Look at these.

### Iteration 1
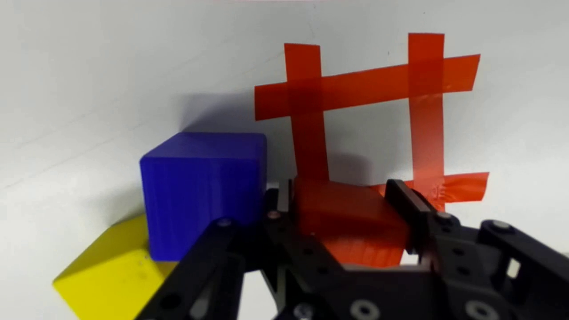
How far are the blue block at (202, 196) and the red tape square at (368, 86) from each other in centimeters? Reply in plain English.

roughly 10.3 cm

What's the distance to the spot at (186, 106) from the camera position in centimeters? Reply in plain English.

Roughly 16.5 cm from the viewpoint.


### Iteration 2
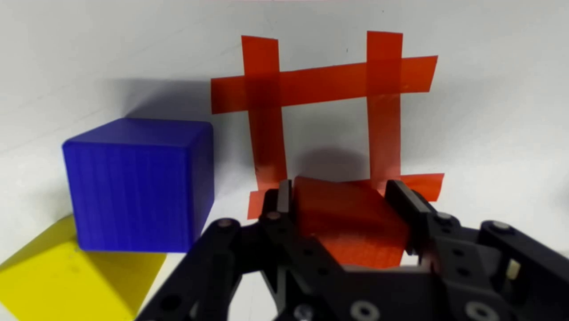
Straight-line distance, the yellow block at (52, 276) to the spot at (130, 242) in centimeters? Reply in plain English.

Around 4.0 cm.

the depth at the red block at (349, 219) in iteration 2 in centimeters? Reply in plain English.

Roughly 13.4 cm from the viewpoint.


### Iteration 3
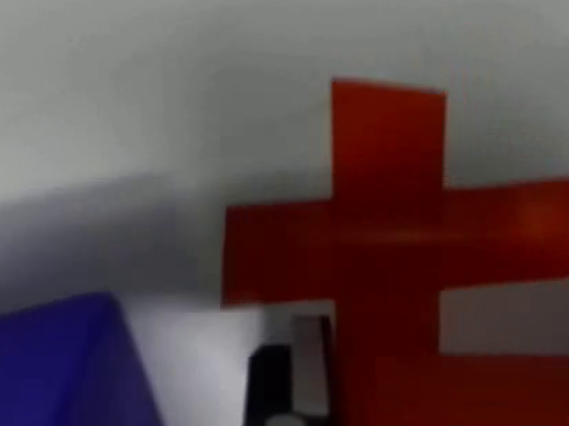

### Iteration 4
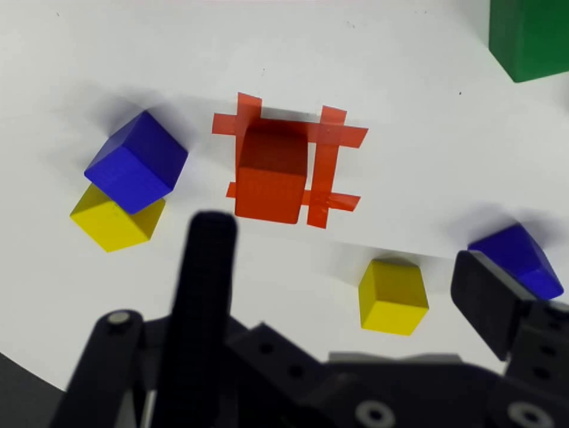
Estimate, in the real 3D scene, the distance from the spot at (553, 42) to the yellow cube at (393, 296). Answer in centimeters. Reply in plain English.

It comes to 23.9 cm.

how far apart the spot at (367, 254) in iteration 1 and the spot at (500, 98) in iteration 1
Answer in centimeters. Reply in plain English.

Approximately 11.4 cm.

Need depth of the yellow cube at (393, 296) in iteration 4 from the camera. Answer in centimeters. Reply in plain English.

Its depth is about 38.4 cm.

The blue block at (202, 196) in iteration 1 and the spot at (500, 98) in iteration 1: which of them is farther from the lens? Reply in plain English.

That would be the spot at (500, 98) in iteration 1.

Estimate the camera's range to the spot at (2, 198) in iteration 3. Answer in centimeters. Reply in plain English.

I'd estimate 15.5 cm.

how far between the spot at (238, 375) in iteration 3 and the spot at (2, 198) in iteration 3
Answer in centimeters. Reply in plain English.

About 5.0 cm apart.

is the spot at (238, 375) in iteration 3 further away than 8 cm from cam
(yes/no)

yes

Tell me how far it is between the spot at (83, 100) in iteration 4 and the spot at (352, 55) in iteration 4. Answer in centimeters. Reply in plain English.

I get 20.6 cm.

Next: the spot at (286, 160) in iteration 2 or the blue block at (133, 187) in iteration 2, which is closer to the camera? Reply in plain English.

The closer one is the blue block at (133, 187) in iteration 2.

